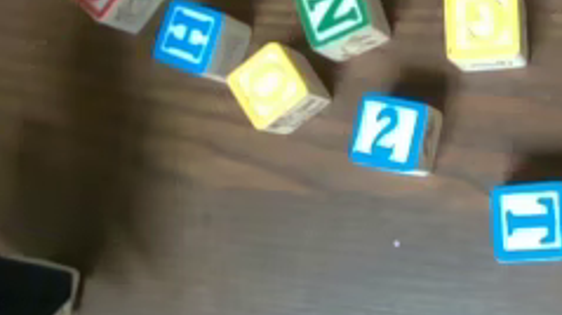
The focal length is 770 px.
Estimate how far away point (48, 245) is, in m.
0.404
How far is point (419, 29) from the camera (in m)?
0.352
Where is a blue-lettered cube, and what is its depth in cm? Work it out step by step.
Position in the image: (396, 128)
Edge pixels: (356, 127), (437, 144)
Span in the image = √((437 - 356)² + (144 - 127)²) = 83 px
Physical span ≈ 3.5 cm
Depth = focal length · physical span / span in the image = 770 · 3.5 / 83 = 32.5 cm
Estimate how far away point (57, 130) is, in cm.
40.7
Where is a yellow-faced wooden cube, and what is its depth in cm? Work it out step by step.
Position in the image: (485, 8)
Edge pixels: (445, 32), (522, 23)
Span in the image = √((522 - 445)² + (32 - 23)²) = 78 px
Physical span ≈ 3.2 cm
Depth = focal length · physical span / span in the image = 770 · 3.2 / 78 = 31.6 cm
